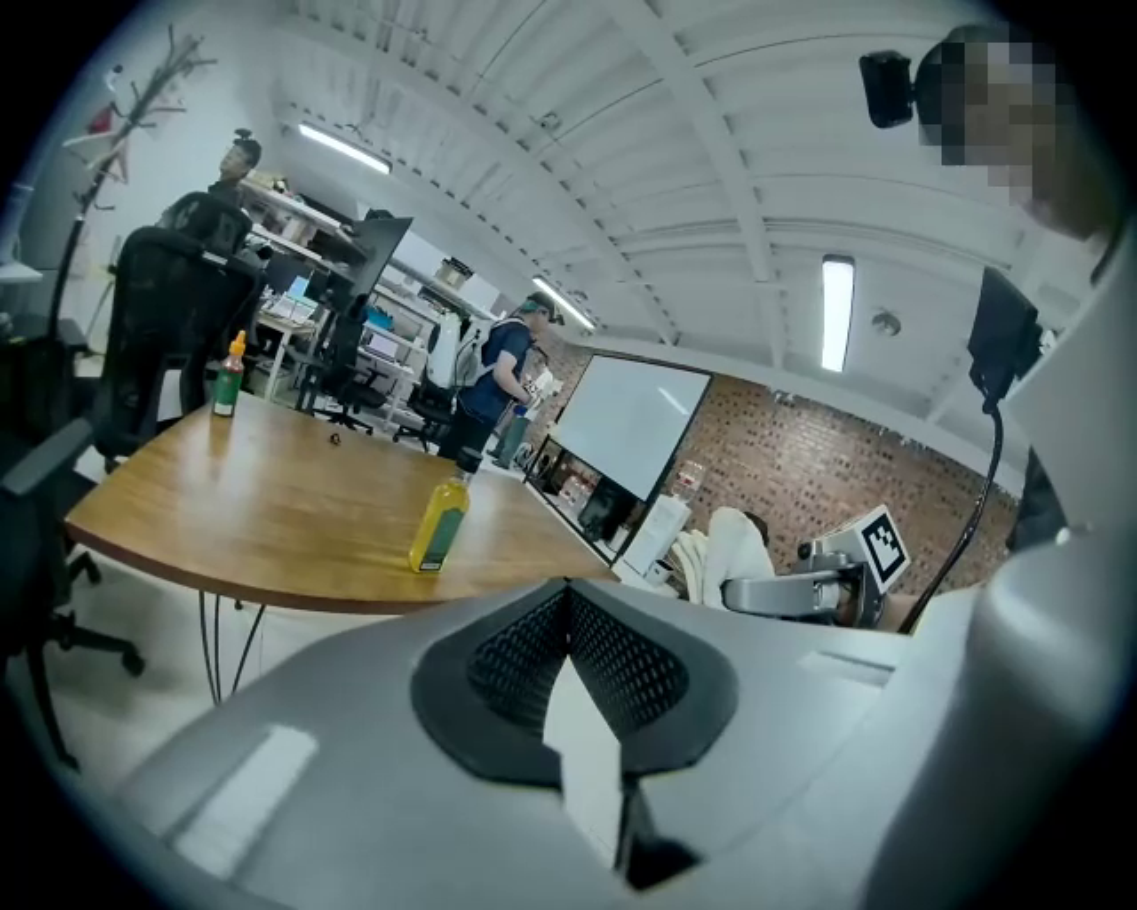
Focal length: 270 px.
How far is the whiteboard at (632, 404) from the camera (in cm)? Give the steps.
Physical size ~ 87.4 cm
Edges: (597, 470), (654, 364)
Size in pixels = sqrt((654 - 597)**2 + (470 - 364)**2) = 120 px
Depth = focal length * physical size / size in pixels = 270 * 87.4 / 120 = 196.7 cm
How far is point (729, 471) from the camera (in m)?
2.701
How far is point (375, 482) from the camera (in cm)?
49.6
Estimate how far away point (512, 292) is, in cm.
400.7
